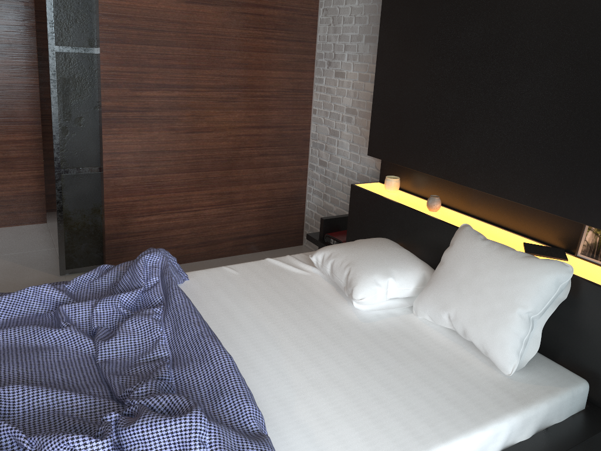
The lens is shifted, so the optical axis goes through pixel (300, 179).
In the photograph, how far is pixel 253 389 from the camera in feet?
5.51

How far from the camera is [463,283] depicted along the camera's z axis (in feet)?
6.67

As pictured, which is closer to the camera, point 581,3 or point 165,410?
point 165,410

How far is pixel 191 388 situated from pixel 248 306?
2.39 feet

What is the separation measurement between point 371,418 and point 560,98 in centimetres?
139

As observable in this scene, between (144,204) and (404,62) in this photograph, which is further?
(144,204)

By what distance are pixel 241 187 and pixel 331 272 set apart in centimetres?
150

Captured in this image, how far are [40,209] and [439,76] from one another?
133 inches

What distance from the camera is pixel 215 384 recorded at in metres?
1.49

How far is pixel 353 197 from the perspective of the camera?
306cm

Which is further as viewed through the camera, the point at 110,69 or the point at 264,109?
the point at 264,109

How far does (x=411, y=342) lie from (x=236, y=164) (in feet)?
6.73

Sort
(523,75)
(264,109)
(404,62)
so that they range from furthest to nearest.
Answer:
(264,109) > (404,62) > (523,75)

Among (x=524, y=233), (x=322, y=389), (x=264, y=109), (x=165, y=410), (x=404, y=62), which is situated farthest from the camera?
(x=264, y=109)

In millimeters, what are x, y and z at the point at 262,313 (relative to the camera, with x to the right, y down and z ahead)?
(-161, 561, 2171)

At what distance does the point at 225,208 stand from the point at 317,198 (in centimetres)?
70

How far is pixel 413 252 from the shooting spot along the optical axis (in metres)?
2.65

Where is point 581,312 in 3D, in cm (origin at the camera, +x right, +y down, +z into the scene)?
(103, 49, 190)

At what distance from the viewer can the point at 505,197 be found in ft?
7.48

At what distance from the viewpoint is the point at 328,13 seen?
3657 mm

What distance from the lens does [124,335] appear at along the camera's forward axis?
1715 millimetres

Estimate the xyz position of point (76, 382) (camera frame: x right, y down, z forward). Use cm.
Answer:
(-67, 60, 154)

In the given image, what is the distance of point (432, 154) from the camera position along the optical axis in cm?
264
